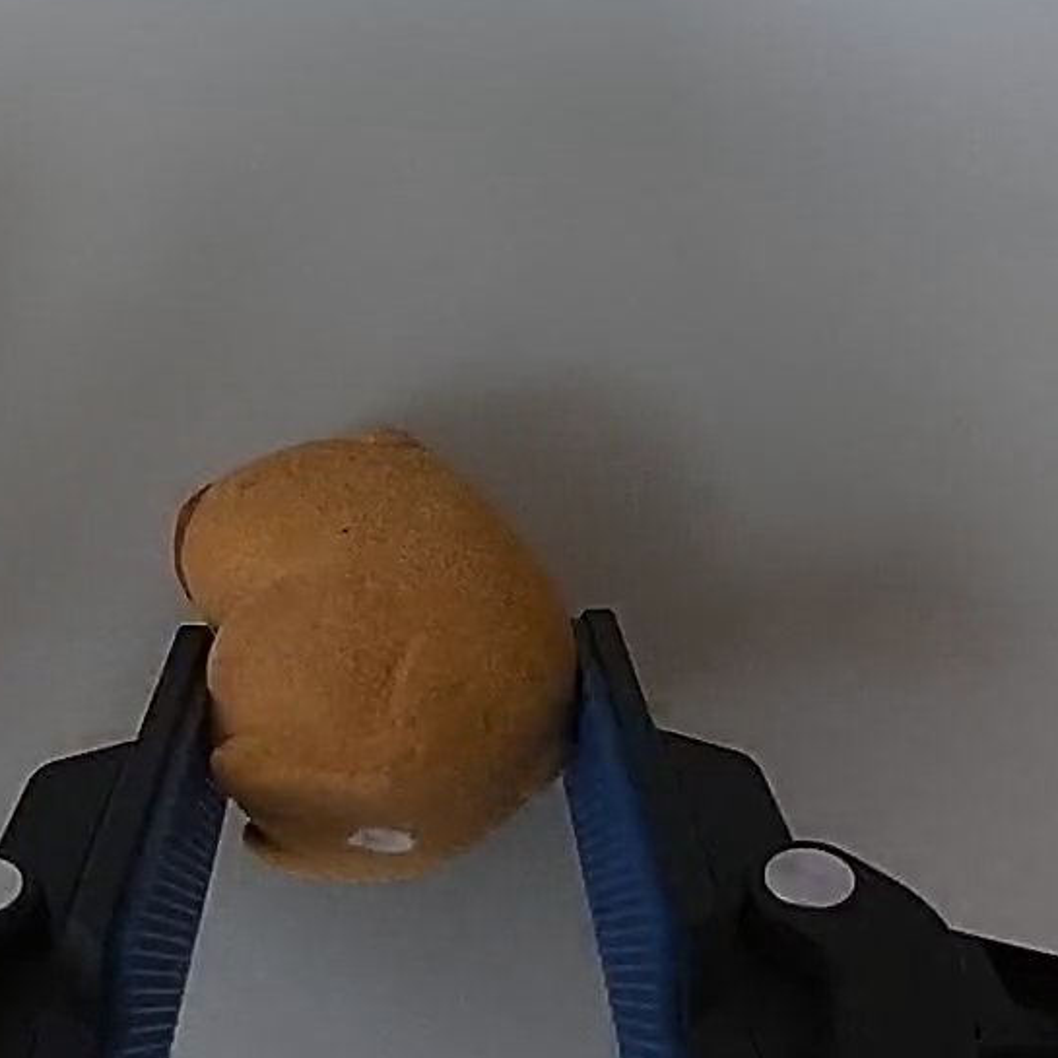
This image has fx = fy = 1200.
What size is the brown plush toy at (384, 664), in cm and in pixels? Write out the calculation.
Physical size: about 4.2 cm
Opposite edges: (343, 438), (422, 870)
Size in the image = sqrt((422 - 343)^2 + (870 - 438)^2) = 439 px
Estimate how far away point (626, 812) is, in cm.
8.7
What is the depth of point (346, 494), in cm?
11.1
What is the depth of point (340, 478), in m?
0.113
